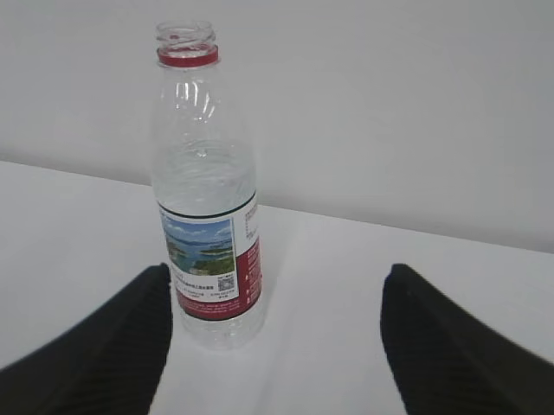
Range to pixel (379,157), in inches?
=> 16.3 inches.
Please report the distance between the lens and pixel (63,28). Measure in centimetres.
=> 42.7 centimetres.
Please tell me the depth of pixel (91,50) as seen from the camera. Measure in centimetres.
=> 43.3 centimetres.
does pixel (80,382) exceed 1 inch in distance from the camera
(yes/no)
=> Yes.
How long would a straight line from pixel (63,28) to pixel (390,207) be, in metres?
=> 0.378 metres.
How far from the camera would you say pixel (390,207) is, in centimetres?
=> 44.4 centimetres.
